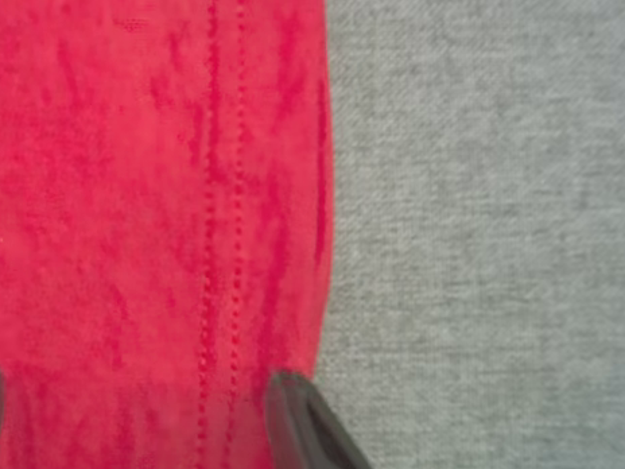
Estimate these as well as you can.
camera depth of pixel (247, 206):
117mm
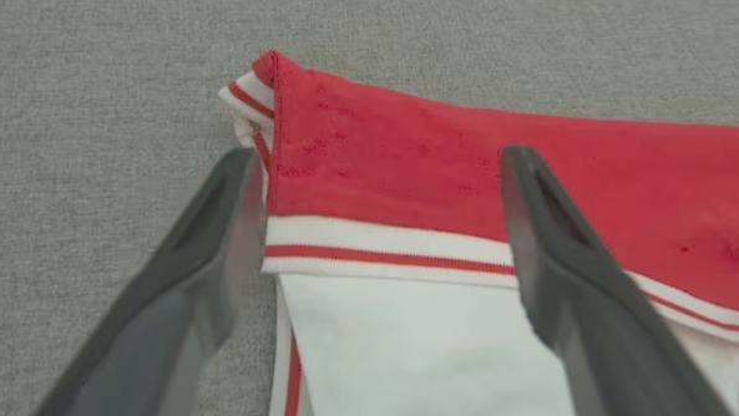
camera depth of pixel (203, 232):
86mm
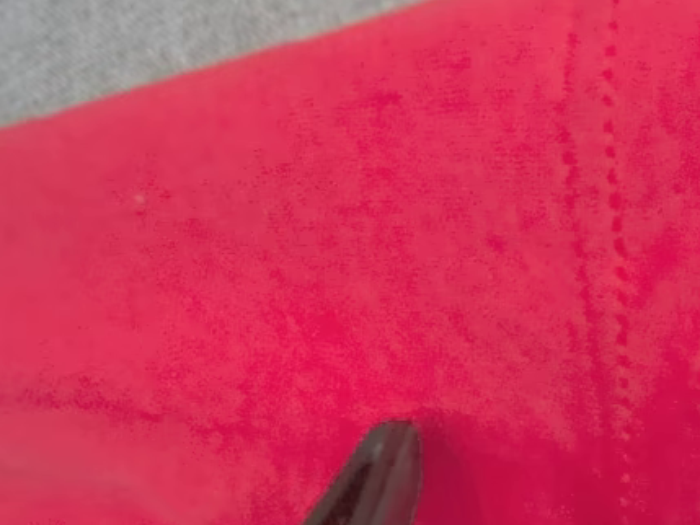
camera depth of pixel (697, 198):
80mm
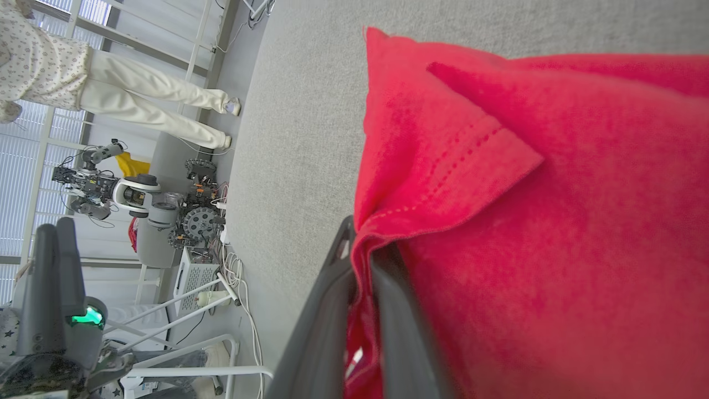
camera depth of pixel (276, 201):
311mm
